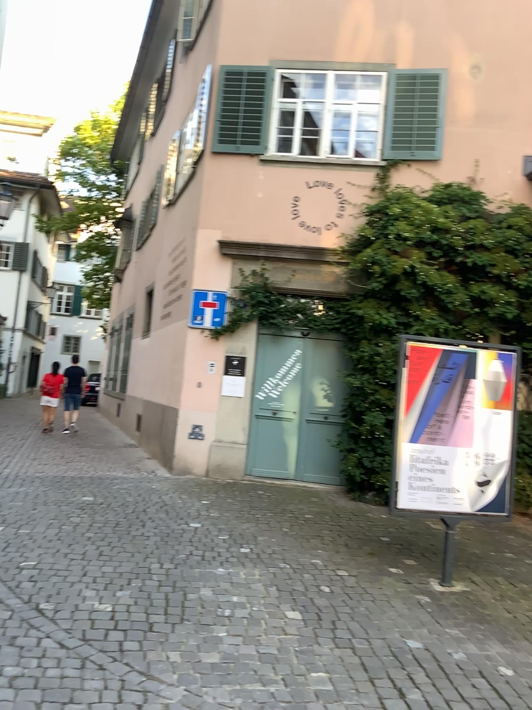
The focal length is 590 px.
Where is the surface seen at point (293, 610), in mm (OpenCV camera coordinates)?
(184, 1684, 3783)

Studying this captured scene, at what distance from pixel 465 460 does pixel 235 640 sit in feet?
7.79

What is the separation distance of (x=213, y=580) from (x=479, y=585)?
207 centimetres

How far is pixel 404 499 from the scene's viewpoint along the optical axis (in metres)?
4.63

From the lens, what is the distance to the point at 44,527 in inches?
192

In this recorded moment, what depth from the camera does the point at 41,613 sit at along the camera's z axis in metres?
3.38

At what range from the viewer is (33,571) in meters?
3.96

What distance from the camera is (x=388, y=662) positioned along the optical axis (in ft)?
10.6

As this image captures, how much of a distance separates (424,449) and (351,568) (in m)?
1.11

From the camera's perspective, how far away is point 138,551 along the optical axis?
4.55 metres

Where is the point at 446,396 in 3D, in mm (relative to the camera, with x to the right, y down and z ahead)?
(1452, 395, 4730)

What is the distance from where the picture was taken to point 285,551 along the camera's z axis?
4.93 m

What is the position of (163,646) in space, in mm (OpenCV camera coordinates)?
(-539, 1587, 3135)

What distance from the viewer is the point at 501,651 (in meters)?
3.50

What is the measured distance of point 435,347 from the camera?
4762mm
